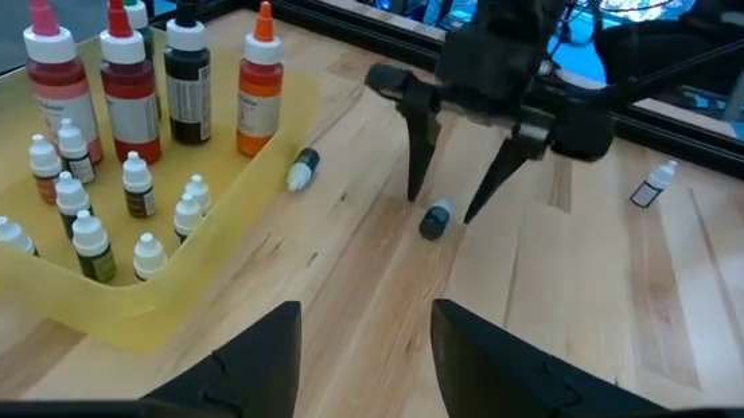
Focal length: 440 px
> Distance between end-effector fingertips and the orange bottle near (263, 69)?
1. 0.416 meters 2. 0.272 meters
2
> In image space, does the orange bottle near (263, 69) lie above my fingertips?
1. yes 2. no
1
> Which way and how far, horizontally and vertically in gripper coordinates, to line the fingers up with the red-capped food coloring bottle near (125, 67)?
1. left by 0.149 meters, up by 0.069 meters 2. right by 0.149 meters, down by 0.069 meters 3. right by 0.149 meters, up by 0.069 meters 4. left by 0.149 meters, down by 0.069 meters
1
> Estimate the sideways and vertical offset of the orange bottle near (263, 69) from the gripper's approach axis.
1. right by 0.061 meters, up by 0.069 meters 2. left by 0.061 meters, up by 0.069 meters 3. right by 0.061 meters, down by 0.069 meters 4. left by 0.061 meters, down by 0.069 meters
2
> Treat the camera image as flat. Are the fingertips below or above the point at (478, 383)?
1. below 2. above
2
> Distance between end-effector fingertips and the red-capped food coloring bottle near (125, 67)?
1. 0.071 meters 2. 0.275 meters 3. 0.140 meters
2
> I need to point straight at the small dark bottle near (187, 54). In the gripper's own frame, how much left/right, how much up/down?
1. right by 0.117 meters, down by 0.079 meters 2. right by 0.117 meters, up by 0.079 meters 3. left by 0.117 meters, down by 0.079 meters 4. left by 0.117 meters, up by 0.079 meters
4
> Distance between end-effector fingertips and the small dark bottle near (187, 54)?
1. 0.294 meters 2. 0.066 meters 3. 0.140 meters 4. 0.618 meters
1
